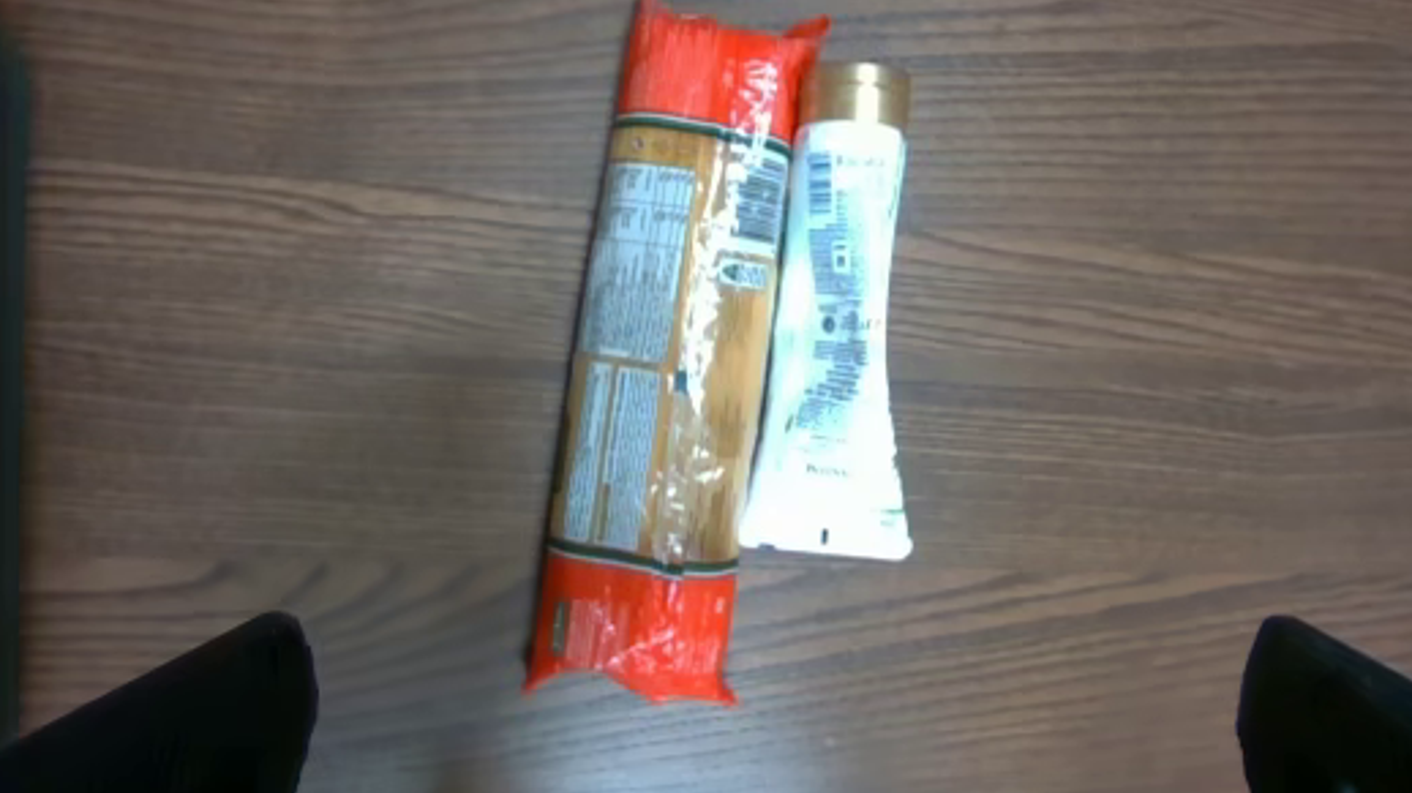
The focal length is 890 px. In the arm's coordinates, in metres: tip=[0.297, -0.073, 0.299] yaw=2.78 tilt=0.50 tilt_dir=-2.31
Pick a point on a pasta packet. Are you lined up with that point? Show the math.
Pasta packet: pixel (636, 606)
Going straight down, the gripper lands at: (626, 442)
Offset right in the image ≈ 0.004 m
Offset up in the image ≈ -0.067 m
Image right, in the arm's axes = (cos(yaw), sin(yaw)) = (cos(2.78), sin(2.78)) = (-0.935, 0.354)
Image up, in the arm's axes = (-sin(yaw), cos(yaw)) = (-0.354, -0.935)
Move = offset right · image right + offset up · image up = 0.004 · (-0.935, 0.354) + (-0.067) · (-0.354, -0.935) = (0.020, 0.064) m
New position = tip + move = (0.297, -0.073) + (0.020, 0.064) = (0.317, -0.009) m
Distance to move = √(0.020² + 0.064²) = 0.067 m
Lined up (within 0.02 m)? 0.067 ≥ 0.02, so no
